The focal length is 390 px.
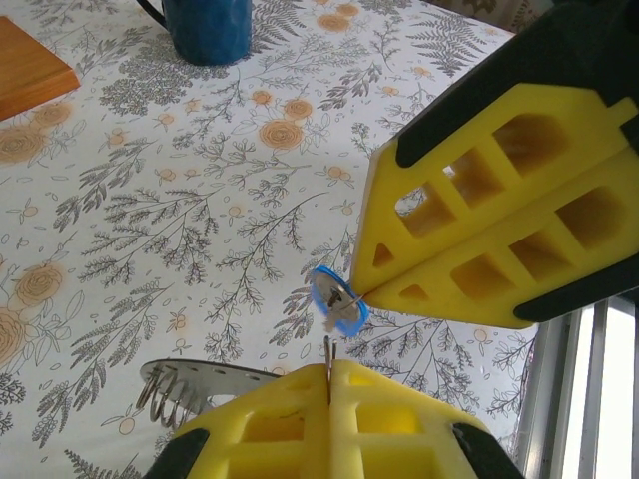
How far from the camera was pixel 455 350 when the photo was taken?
0.260m

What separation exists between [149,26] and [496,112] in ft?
1.581

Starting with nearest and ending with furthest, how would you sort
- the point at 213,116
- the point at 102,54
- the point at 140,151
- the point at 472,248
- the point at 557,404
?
the point at 472,248 → the point at 557,404 → the point at 140,151 → the point at 213,116 → the point at 102,54

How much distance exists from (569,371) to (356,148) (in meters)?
0.241

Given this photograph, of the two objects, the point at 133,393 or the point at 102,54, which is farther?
the point at 102,54

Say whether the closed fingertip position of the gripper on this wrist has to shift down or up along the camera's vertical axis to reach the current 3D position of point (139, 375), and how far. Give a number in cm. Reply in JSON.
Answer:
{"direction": "down", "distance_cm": 4.7}

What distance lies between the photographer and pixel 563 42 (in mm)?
63

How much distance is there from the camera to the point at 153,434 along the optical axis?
0.703ft

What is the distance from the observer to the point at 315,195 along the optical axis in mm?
322

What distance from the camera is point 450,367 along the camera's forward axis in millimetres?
253

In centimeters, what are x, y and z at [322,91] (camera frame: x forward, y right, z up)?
(40.2, 0.0, 15.4)

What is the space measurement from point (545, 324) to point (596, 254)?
23.9 centimetres

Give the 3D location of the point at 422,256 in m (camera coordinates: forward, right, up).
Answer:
(0.086, 0.022, -0.004)

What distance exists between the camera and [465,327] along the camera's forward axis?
26.9 centimetres

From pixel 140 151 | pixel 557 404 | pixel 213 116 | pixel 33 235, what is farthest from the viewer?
pixel 213 116

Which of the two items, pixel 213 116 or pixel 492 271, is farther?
pixel 213 116

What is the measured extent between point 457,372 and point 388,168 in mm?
212

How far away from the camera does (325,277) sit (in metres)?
0.109

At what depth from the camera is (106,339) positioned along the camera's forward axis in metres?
0.240

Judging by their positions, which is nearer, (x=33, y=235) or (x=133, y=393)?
(x=133, y=393)

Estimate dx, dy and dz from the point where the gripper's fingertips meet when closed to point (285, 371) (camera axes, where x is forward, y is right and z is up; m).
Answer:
(0.147, -0.025, -0.047)

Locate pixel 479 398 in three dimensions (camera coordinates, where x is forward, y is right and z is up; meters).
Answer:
(0.244, 0.099, -0.100)

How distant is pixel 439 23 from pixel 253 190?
0.374m

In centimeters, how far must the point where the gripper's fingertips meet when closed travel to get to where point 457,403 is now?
18.1

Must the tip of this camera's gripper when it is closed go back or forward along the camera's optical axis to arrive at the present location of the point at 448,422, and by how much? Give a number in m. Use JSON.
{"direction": "back", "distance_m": 0.030}

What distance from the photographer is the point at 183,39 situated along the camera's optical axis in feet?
1.254

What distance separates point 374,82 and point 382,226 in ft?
1.234
